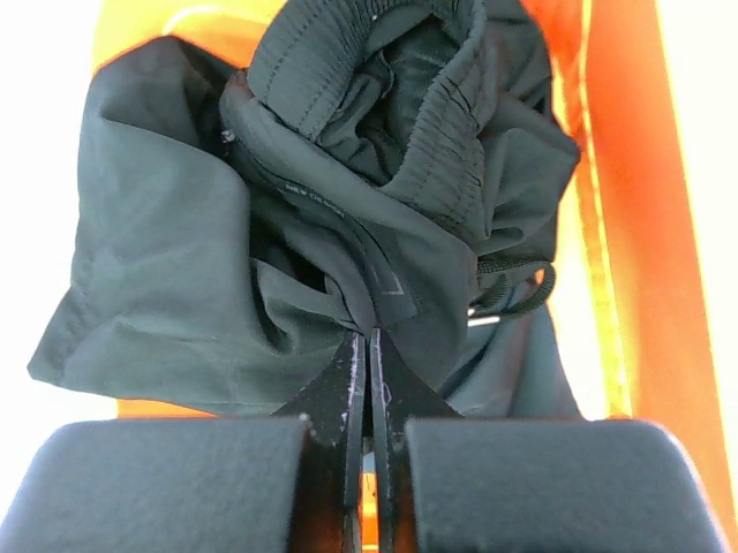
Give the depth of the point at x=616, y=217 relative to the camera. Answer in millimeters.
About 242 millimeters from the camera.
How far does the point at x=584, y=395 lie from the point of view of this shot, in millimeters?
294 millimeters.
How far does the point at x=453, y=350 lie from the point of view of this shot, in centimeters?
The point at x=453, y=350 sits about 17.3 centimeters away.
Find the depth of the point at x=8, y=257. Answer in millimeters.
It's 374 millimeters away.
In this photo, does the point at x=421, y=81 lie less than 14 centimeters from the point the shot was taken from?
no
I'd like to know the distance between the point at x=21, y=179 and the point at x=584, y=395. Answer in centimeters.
Roughly 49.0 centimeters in a straight line.
